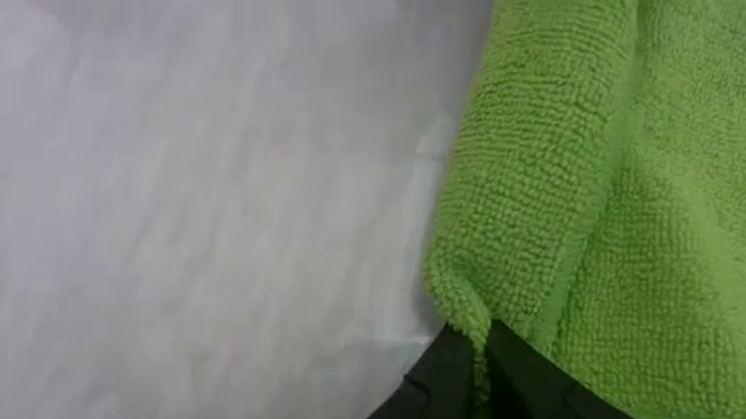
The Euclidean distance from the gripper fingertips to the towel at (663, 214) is 2 inches.
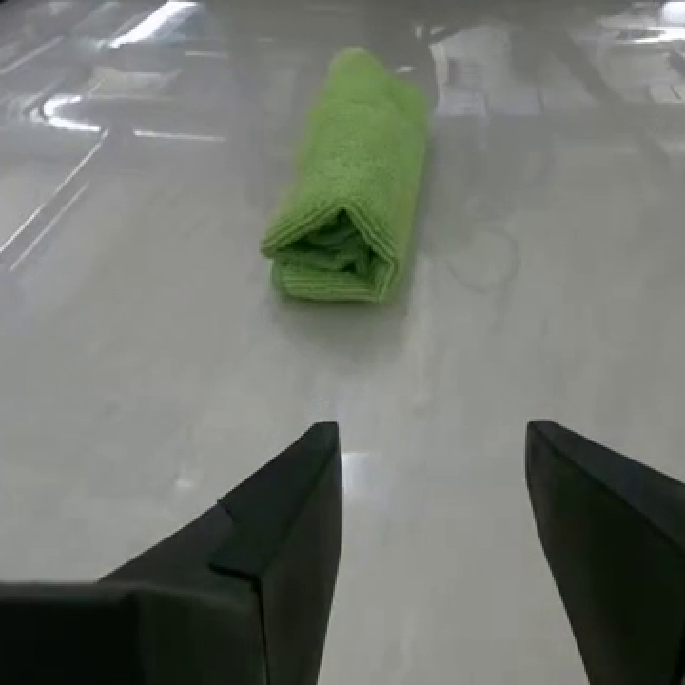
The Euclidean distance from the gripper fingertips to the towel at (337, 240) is 6 inches.
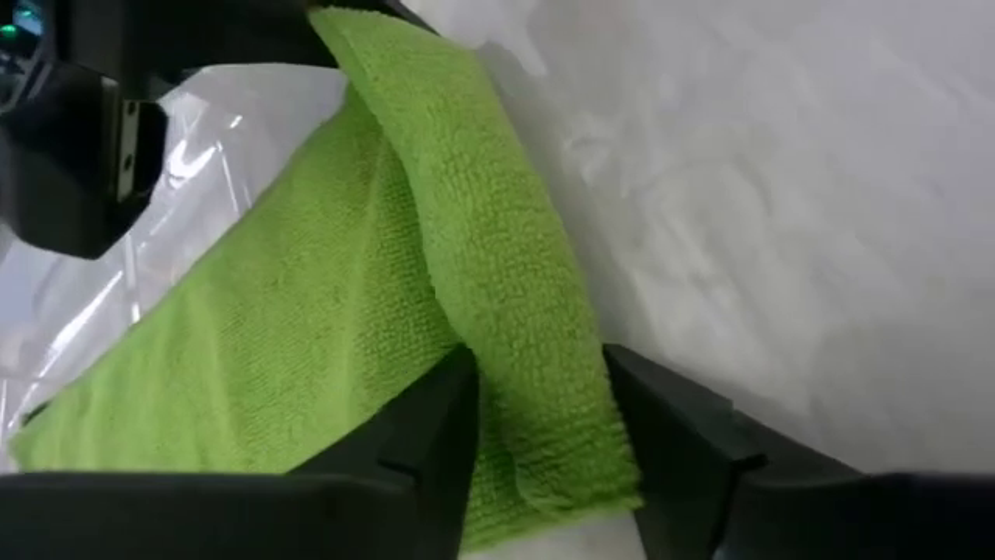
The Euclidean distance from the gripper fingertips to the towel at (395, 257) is 2 inches.
